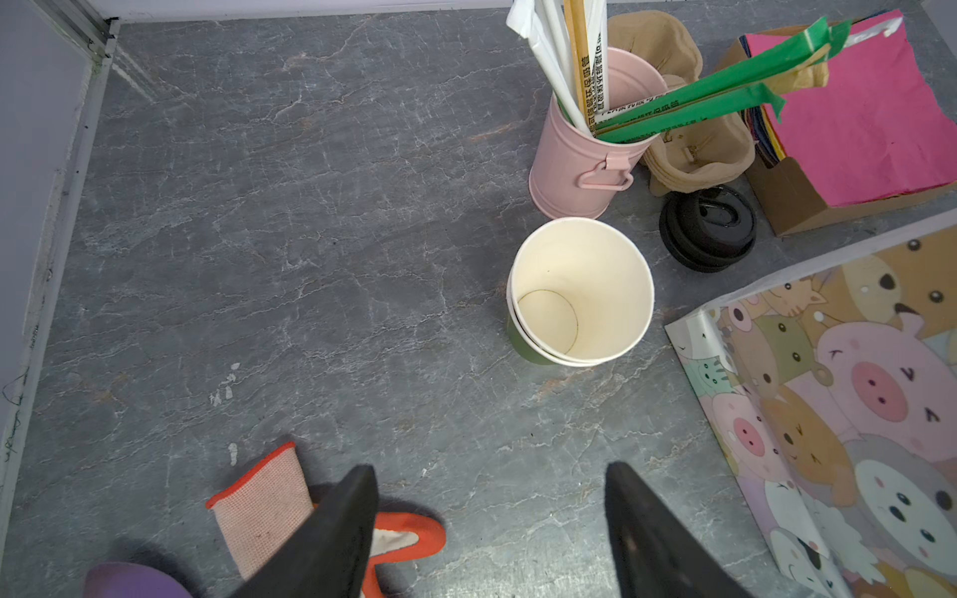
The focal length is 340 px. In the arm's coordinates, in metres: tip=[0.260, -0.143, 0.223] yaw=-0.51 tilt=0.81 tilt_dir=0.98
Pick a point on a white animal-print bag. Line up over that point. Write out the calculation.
White animal-print bag: at (853, 414)
Where the gripper would land: (464, 442)
Error right in the image: about 0.204 m
Error up in the image: about 0.018 m
Image right, in the arm's axes = (cos(yaw), sin(yaw)) = (cos(-0.51), sin(-0.51)) = (0.873, -0.488)
Image up, in the arm's axes = (-sin(yaw), cos(yaw)) = (0.488, 0.873)
Move = error right * image right + error up * image up = 0.204 * (0.873, -0.488) + 0.018 * (0.488, 0.873) = (0.187, -0.084) m
Goal = tip + move = (0.260, -0.143) + (0.187, -0.084) = (0.447, -0.227) m
Length of the move = sqrt(0.187^2 + (-0.084)^2) = 0.205 m
Lined up before moving (within 0.02 m)? 0.205 >= 0.02, so no
